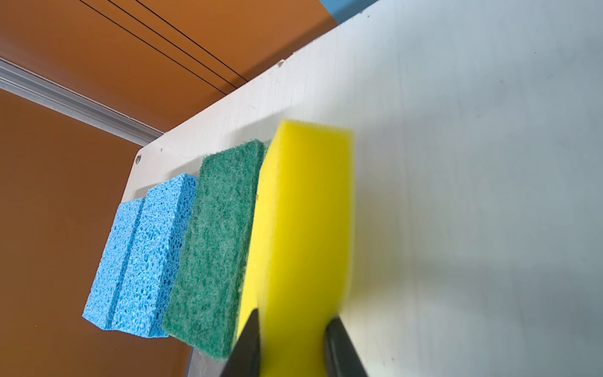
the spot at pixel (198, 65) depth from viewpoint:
47.1 centimeters
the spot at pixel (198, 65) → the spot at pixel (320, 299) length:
48.9 centimeters
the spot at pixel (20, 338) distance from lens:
57.1 centimeters
